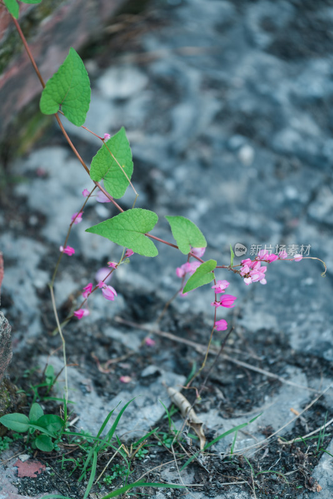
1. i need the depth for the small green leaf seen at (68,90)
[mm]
The distance from the camera to the small green leaf seen at (68,90) is 412 millimeters.
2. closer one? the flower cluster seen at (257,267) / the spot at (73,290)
Comparing how far the flower cluster seen at (257,267) and the spot at (73,290) are from the camera, the nearer is the flower cluster seen at (257,267).
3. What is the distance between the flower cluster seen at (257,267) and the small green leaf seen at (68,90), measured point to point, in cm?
The direct distance between the flower cluster seen at (257,267) and the small green leaf seen at (68,90) works out to 18.5 centimeters.
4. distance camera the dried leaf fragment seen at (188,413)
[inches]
The depth of the dried leaf fragment seen at (188,413) is 18.2 inches.
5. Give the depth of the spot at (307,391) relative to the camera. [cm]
From the lens, the spot at (307,391) is about 49.2 centimeters away.
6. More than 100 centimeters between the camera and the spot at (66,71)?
no
